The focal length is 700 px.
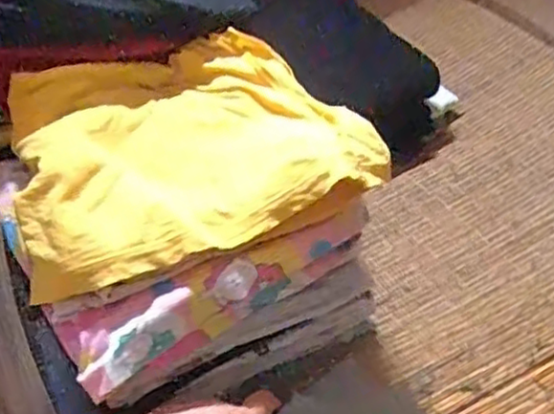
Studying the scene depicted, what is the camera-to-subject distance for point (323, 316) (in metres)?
0.552

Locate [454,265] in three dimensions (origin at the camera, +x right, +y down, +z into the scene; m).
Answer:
(0.173, 0.057, 0.692)

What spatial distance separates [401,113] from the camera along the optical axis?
797 mm

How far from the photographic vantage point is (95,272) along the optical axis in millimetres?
444

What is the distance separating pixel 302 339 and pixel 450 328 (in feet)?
0.535

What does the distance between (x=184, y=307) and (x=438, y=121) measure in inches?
18.28

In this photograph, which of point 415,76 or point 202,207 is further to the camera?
point 415,76

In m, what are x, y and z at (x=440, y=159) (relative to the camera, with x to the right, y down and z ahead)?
(0.184, -0.053, 0.798)

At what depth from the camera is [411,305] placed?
65.7 centimetres

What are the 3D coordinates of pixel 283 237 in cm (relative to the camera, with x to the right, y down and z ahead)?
(0.5, 2.1, 49.1)

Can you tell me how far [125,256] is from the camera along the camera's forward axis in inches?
17.69

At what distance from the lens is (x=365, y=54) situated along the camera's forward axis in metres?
0.770

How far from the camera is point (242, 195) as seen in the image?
0.487 meters

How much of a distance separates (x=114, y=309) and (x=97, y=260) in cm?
3.4

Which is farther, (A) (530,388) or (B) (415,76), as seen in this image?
(B) (415,76)

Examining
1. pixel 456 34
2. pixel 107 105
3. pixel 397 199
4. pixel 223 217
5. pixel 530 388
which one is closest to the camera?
pixel 223 217

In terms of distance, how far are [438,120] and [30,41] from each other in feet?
1.553

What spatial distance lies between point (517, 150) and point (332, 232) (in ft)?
1.221

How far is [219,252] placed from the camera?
475mm

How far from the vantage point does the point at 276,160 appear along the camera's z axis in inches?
19.67

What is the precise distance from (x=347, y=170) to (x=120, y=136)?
0.574 ft

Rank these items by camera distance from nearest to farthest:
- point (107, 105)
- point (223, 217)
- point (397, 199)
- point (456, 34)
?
point (223, 217) → point (107, 105) → point (397, 199) → point (456, 34)

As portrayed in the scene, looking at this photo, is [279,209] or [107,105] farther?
[107,105]
